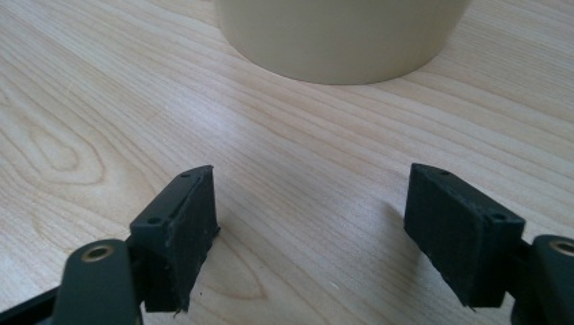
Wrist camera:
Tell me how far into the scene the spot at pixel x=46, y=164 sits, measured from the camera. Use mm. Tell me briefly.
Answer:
About 117 mm.
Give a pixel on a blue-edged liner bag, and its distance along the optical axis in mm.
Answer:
No blue-edged liner bag in view, so I can't say.
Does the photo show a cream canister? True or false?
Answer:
True.
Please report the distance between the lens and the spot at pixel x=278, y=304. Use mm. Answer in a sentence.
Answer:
The spot at pixel x=278, y=304 sits about 92 mm away.
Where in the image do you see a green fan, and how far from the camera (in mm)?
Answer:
I'd need a view that shows the green fan, and this one doesn't.
